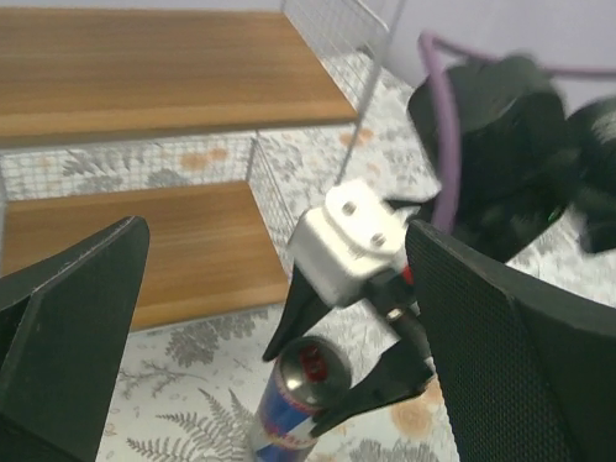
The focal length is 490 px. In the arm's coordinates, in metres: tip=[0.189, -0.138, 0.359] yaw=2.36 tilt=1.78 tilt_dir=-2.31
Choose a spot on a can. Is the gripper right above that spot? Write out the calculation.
Can: at (310, 374)
Going straight down, the gripper lands at: (229, 375)
Gap right in the image: about 0.064 m
Gap up in the image: about 0.061 m
Image right, in the arm's axes = (cos(yaw), sin(yaw)) = (cos(2.36), sin(2.36)) = (-0.710, 0.704)
Image up, in the arm's axes = (-sin(yaw), cos(yaw)) = (-0.704, -0.710)
Move = gap right * image right + gap up * image up = 0.064 * (-0.710, 0.704) + 0.061 * (-0.704, -0.710) = (-0.088, 0.002) m
New position = tip + move = (0.189, -0.138) + (-0.088, 0.002) = (0.101, -0.136) m
Distance to move = sqrt((-0.088)^2 + 0.002^2) = 0.088 m
Lined up (within 0.02 m)? 0.088 >= 0.02, so no
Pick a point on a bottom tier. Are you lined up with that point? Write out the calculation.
Bottom tier: at (215, 264)
Going straight down, the gripper lands at: (229, 375)
Gap right in the image: about -0.002 m
Gap up in the image: about 0.252 m
Image right, in the arm's axes = (cos(yaw), sin(yaw)) = (cos(2.36), sin(2.36)) = (-0.710, 0.704)
Image up, in the arm's axes = (-sin(yaw), cos(yaw)) = (-0.704, -0.710)
Move = gap right * image right + gap up * image up = -0.002 * (-0.710, 0.704) + 0.252 * (-0.704, -0.710) = (-0.176, -0.180) m
New position = tip + move = (0.189, -0.138) + (-0.176, -0.180) = (0.013, -0.318) m
Distance to move = sqrt((-0.176)^2 + (-0.180)^2) = 0.252 m
Lined up (within 0.02 m)? 0.252 >= 0.02, so no
